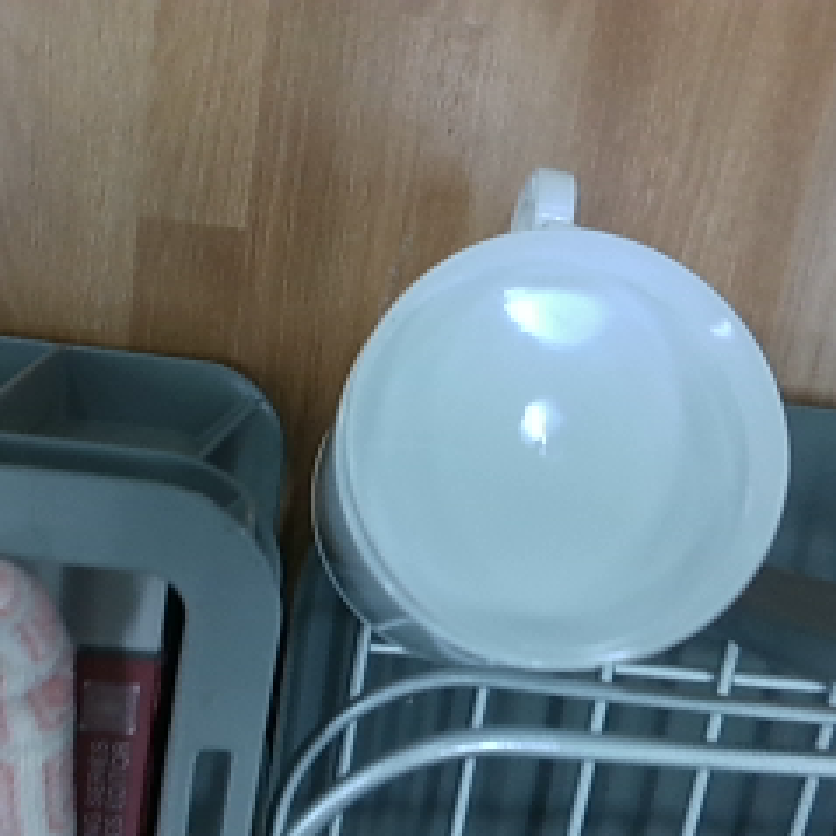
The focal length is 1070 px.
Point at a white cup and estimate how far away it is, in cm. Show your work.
Pixel: (554, 473)
Endpoints: (379, 322), (723, 609)
Size in pixels = sqrt((723 - 379)^2 + (609 - 322)^2) = 448 px
Physical size ≈ 6.5 cm
Depth = focal length * physical size / size in pixels = 1070 * 6.5 / 448 = 15.5 cm
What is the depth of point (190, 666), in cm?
18.0
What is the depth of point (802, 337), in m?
0.30
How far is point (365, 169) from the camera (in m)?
0.28
